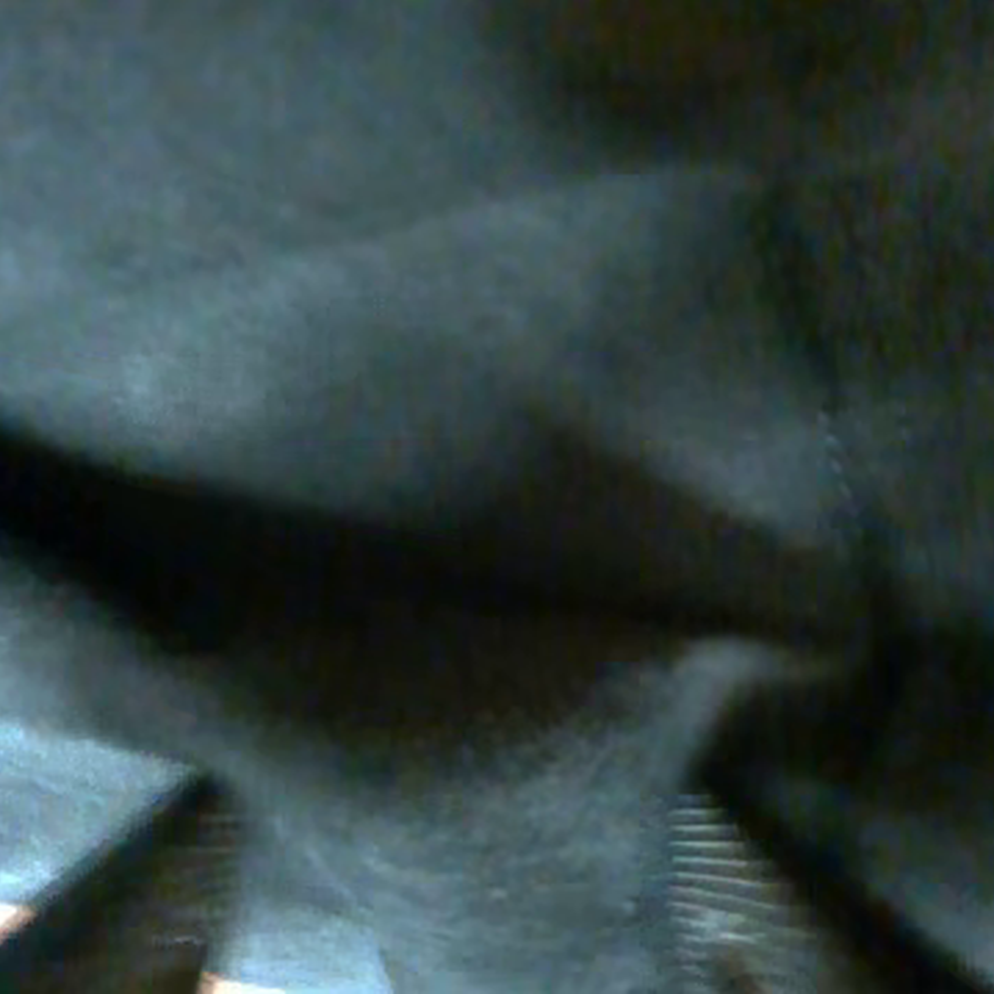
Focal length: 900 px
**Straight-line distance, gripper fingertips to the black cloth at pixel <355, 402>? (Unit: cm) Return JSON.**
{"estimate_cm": 4.6}

